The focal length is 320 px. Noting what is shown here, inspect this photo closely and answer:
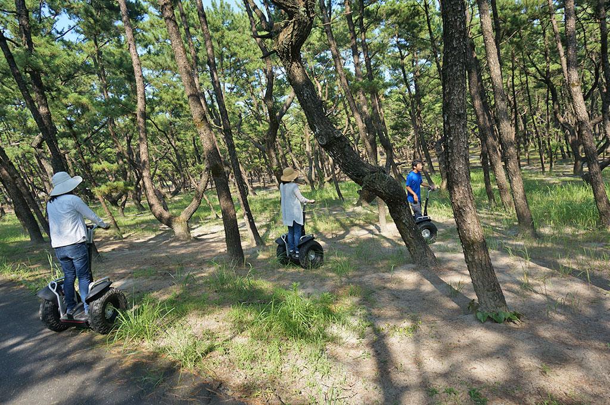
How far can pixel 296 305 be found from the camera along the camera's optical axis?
3887 millimetres

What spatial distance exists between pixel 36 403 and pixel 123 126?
1584cm

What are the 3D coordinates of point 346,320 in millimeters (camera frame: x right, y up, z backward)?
(514, -1440, -3861)

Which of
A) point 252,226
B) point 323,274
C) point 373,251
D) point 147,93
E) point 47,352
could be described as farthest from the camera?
point 147,93

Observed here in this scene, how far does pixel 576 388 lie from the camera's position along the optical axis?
249 cm

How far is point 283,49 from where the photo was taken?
14.4ft

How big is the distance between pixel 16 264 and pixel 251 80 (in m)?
17.0

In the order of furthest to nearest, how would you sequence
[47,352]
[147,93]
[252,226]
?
[147,93]
[252,226]
[47,352]

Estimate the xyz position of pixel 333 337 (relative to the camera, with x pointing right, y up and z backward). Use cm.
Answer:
(32, -154, -359)

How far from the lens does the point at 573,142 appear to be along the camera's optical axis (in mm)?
16000

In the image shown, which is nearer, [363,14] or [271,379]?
[271,379]

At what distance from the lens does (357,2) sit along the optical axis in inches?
423

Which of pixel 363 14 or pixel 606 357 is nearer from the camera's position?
pixel 606 357

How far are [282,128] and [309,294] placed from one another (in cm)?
2042

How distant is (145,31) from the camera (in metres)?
14.8

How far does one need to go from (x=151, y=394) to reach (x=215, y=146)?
14.6ft

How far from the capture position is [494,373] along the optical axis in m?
2.76

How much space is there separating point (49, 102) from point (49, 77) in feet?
5.02

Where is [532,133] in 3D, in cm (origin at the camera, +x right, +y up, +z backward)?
(2656, 811, -3688)

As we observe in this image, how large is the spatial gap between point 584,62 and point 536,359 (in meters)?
19.9

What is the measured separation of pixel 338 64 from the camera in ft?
29.7

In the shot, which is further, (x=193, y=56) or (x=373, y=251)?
(x=193, y=56)

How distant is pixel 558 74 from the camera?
17.8 meters
